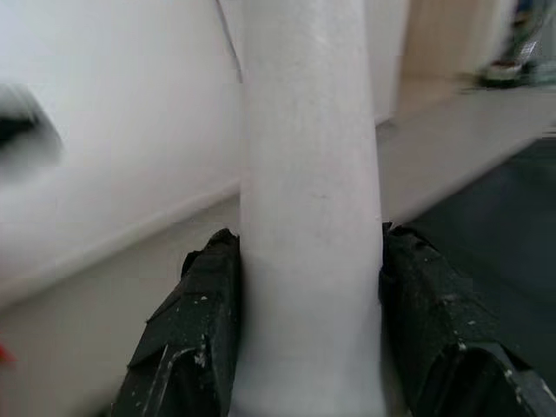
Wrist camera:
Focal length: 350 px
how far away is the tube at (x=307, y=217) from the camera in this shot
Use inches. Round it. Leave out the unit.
3
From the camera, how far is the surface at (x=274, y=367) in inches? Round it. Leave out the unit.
3
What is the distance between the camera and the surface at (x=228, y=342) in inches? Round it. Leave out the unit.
3
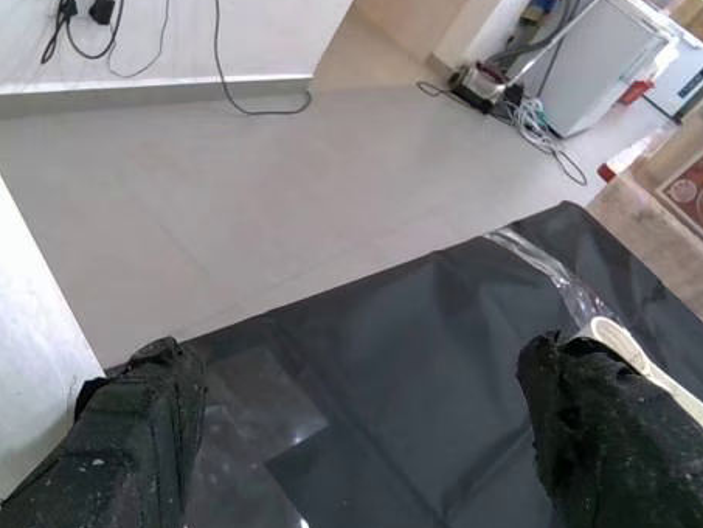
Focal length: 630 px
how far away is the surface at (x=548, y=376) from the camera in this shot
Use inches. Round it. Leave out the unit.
4
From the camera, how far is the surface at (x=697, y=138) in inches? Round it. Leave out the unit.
38
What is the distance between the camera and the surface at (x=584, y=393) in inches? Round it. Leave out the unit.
3
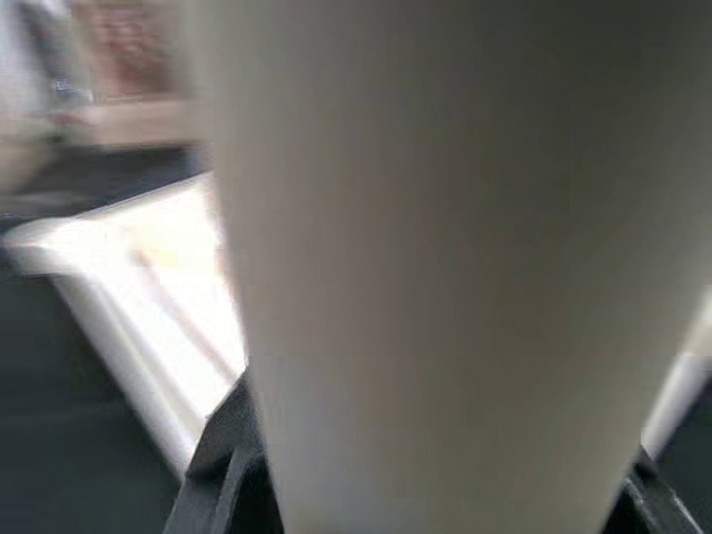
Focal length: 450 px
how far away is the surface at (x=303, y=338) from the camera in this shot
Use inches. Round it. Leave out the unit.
2
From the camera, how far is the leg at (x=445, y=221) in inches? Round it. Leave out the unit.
2
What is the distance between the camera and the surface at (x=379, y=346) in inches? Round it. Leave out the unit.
2
